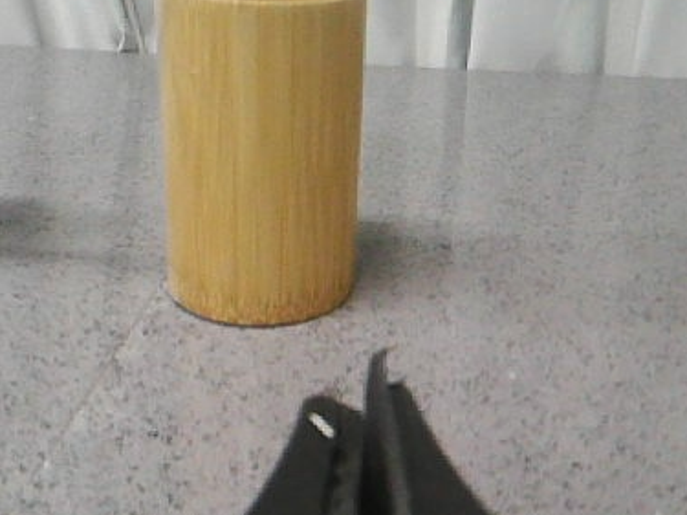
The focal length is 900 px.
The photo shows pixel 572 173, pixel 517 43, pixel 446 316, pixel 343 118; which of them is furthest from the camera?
pixel 517 43

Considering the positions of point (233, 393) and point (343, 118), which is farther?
point (343, 118)

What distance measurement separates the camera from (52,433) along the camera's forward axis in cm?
29.8

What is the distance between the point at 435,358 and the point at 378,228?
123 millimetres

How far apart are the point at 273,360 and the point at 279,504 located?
9.97 inches

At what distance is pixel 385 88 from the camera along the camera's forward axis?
69.4cm

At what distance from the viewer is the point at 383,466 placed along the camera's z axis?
0.307ft

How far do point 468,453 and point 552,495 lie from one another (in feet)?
0.10

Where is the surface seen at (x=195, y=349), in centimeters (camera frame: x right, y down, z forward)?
(-5.7, 3.5, 34.6)

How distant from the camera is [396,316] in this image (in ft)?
1.22

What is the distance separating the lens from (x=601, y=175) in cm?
53.1

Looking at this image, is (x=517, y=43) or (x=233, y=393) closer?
(x=233, y=393)

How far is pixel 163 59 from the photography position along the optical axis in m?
0.33

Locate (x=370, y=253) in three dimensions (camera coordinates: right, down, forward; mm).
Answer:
(13, -2, 425)

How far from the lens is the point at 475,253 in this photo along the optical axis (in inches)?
16.85

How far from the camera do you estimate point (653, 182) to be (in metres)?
0.52

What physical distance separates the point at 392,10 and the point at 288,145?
1.490ft

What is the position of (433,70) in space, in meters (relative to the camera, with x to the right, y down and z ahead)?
(0.076, -0.158, 0.754)

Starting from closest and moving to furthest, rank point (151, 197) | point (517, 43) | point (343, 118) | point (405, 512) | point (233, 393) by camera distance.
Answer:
point (405, 512), point (233, 393), point (343, 118), point (151, 197), point (517, 43)

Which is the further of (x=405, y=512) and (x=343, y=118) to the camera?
(x=343, y=118)

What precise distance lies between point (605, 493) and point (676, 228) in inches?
8.84

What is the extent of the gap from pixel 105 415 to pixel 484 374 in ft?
0.44

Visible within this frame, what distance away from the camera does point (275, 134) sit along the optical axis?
1.071 feet
